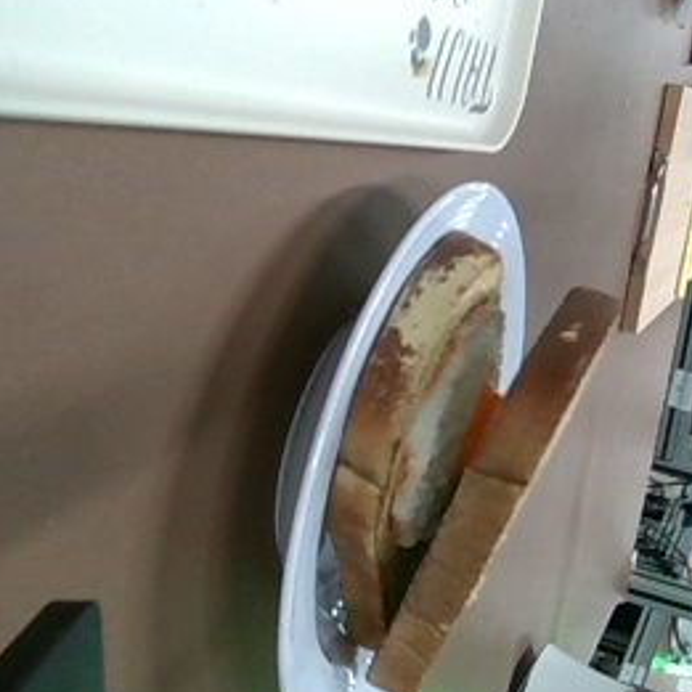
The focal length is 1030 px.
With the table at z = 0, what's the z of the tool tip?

around 106 mm

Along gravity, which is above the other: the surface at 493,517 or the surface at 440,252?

the surface at 493,517

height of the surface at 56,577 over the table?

around 0 mm

